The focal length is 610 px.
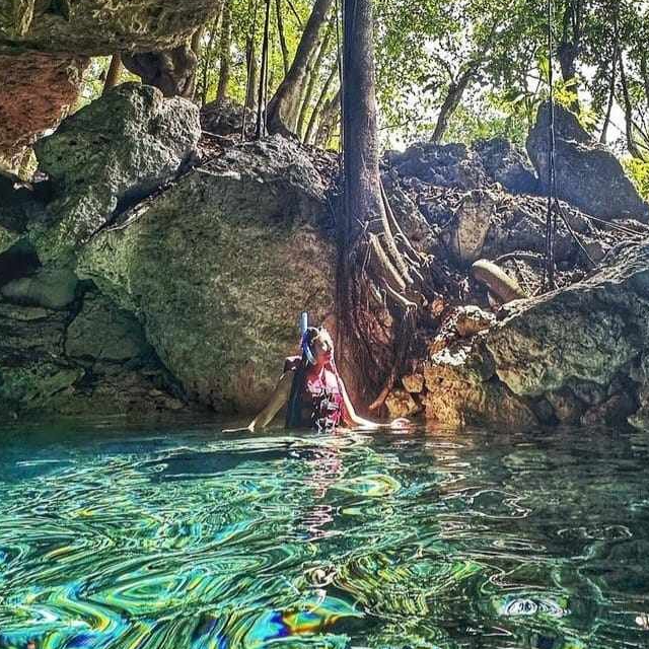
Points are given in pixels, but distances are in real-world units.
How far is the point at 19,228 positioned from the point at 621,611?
7.51 metres

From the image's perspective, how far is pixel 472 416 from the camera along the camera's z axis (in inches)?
230

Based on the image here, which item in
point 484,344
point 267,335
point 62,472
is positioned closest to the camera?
point 62,472

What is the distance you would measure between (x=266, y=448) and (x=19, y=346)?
403cm

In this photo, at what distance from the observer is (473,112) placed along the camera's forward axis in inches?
705

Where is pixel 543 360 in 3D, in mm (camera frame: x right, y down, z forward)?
(2006, 329, 5460)

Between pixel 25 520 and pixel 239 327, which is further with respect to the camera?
pixel 239 327

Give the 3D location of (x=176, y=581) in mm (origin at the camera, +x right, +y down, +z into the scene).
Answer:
(-435, 775, 2063)

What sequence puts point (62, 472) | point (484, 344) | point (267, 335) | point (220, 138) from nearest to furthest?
point (62, 472) < point (484, 344) < point (267, 335) < point (220, 138)

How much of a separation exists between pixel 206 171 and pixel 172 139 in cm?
71

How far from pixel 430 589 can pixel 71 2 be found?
230 inches

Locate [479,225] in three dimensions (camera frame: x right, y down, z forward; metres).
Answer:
(2.01, -1.28, 7.66)

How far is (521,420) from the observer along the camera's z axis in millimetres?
5586

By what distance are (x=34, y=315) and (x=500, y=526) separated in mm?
6476

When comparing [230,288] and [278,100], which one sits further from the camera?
[278,100]

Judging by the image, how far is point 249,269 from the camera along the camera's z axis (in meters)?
7.17

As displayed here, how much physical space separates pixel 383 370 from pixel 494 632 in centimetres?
505

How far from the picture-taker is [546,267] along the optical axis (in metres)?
7.28

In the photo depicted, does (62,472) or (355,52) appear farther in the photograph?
(355,52)

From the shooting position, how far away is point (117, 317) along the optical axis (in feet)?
25.5

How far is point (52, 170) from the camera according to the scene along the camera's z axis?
7459 millimetres

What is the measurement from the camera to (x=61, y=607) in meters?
1.91

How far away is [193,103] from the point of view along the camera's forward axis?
8.14 metres
